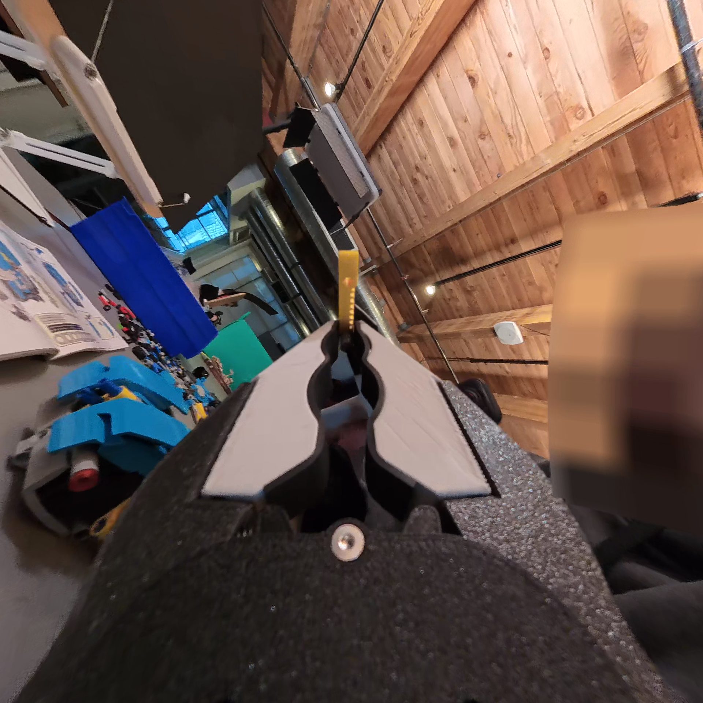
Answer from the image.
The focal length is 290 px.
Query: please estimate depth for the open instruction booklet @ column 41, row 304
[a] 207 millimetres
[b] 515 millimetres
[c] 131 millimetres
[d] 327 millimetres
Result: [a]
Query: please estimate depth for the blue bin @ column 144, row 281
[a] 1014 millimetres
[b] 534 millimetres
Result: [b]
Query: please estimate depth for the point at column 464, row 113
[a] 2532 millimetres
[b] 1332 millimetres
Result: [a]
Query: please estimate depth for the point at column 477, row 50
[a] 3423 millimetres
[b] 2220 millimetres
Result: [b]
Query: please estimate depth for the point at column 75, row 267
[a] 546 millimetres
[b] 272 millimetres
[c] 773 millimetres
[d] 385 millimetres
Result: [d]
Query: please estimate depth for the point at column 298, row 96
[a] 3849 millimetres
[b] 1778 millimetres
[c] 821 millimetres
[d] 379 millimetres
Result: [a]
